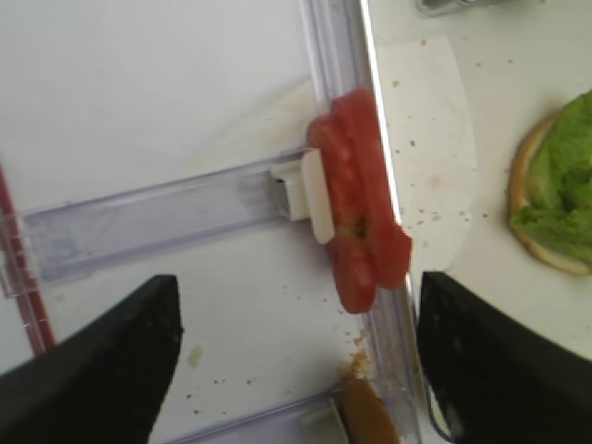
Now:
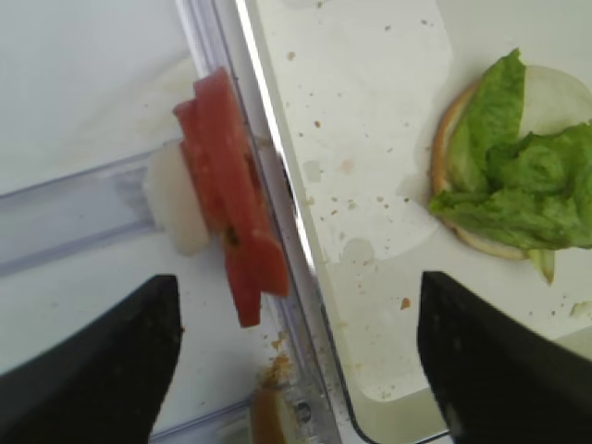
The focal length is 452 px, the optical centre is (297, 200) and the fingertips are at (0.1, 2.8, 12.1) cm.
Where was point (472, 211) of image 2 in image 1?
[553, 225]
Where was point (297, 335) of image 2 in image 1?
[378, 334]
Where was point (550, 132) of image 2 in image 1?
out of view
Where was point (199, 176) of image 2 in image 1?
[339, 176]
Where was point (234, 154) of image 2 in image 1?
[379, 157]
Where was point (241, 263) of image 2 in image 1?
[365, 253]
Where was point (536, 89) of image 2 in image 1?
out of view
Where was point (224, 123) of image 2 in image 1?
[373, 131]
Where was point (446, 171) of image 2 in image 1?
[526, 190]
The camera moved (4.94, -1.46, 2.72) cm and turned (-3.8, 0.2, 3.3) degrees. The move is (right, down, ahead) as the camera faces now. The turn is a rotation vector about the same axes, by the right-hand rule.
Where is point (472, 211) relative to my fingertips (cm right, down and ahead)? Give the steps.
In image 1: (553, 225)
Lens distortion: small
Corrected for the turn = (553, 225) rotated by (3.8, -0.2, -3.3) degrees = (551, 180)
Parallax in x = 551 - 472 = 79 px
Pixels from centre = 551 - 297 = 254 px
Depth = (focal length * move right - pixels from centre * move ahead) / parallax = (452 * 4.94 - 254 * 2.72) / 79 = (2232.88 - 690.88) / 79 = 1542 / 79 = 19.5 cm
Right of the camera = (x - centre x) * depth / focal length = (472 - 297) * 19.5 / 452 = 7.5 cm
Down from the camera = (y - centre y) * depth / focal length = (211 - 200) * 19.5 / 452 = 0.5 cm
Offset = (right, down, depth) - fingertips = (7.5, 0.5, 19.5) - (0.1, 2.8, 12.1) = (7.4, -2.3, 7.4) cm
Is that point where the fingertips would close? no
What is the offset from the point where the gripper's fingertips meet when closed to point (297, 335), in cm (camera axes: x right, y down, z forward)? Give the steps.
In image 1: (378, 334)
Lens distortion: small
Corrected for the turn = (378, 334) rotated by (3.8, -0.2, -3.3) degrees = (382, 297)
Parallax in x = 382 - 297 = 85 px
Pixels from centre = 382 - 297 = 85 px
Depth = (focal length * move right - pixels from centre * move ahead) / parallax = (452 * 4.94 - 85 * 2.72) / 85 = (2232.88 - 231.2) / 85 = 2001.68 / 85 = 23.5 cm
Right of the camera = (x - centre x) * depth / focal length = (297 - 297) * 23.5 / 452 = 0.0 cm
Down from the camera = (y - centre y) * depth / focal length = (335 - 200) * 23.5 / 452 = 7.0 cm
Offset = (right, down, depth) - fingertips = (0.0, 7.0, 23.5) - (0.1, 2.8, 12.1) = (-0.1, 4.2, 11.4) cm
Is that point where the fingertips would close? no
